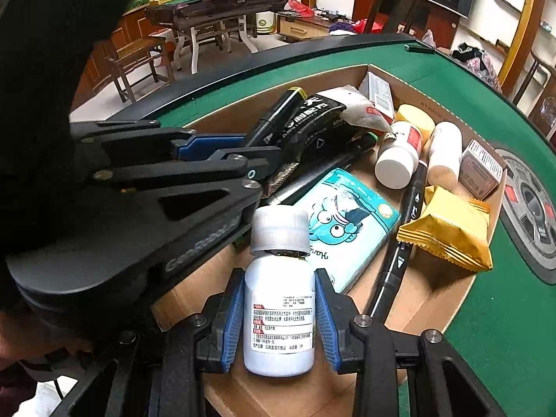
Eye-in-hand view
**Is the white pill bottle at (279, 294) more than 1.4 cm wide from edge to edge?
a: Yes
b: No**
a

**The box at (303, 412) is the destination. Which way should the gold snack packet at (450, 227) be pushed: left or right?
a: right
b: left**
b

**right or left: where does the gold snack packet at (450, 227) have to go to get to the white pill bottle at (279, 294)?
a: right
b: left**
b

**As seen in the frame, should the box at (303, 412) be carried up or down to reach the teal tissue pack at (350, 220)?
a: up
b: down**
a

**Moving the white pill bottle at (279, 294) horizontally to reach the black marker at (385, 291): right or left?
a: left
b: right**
b

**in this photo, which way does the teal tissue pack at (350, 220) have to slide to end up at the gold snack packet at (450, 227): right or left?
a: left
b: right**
b

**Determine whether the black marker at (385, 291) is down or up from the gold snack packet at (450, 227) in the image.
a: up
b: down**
b

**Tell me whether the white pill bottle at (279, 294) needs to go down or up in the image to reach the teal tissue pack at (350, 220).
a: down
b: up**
b

